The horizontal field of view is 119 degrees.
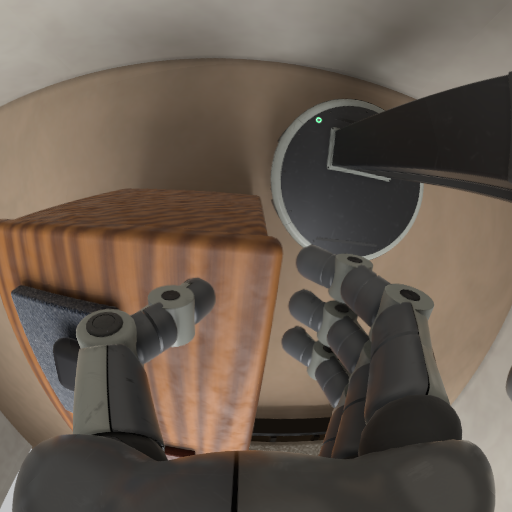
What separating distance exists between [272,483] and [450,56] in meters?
0.97

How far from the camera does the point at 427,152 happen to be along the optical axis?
270 mm

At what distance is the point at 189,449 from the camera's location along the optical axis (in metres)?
0.46

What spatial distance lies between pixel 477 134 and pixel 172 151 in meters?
1.05

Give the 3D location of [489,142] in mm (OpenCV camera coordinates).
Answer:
(247, -120, 155)

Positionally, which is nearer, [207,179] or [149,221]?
[149,221]

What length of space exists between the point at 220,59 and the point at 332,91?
0.51m

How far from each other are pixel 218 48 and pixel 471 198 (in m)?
1.51

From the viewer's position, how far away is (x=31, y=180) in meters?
0.96

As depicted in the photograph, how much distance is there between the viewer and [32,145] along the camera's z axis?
892mm

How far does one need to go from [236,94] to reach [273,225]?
603 mm

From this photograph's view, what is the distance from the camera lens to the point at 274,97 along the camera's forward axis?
885mm

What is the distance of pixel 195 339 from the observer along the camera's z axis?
33.2cm

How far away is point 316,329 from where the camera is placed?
0.14 metres

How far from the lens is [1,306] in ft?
4.21

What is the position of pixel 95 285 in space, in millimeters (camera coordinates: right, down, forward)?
(-233, 43, 303)

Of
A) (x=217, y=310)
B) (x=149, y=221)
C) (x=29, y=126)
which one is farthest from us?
(x=29, y=126)

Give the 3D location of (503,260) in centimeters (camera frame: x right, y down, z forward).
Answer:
(181.6, 3.3, 114.8)

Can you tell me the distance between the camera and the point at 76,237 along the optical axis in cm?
27.8

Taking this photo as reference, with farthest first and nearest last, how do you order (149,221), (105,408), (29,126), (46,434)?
(46,434) → (29,126) → (149,221) → (105,408)

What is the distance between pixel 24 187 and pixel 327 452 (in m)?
1.76

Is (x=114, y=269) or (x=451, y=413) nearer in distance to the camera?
(x=451, y=413)

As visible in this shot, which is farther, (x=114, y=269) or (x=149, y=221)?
(x=149, y=221)
